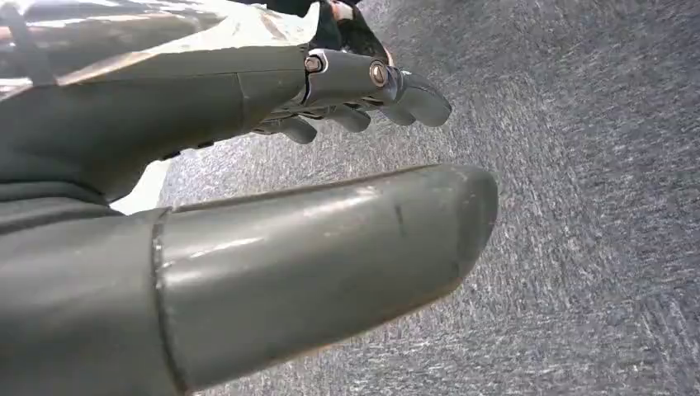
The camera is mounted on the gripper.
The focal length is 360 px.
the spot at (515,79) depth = 90.5 cm.
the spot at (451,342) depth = 70.4 cm.
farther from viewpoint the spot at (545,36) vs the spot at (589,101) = The spot at (545,36).
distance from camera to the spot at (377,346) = 77.7 cm.
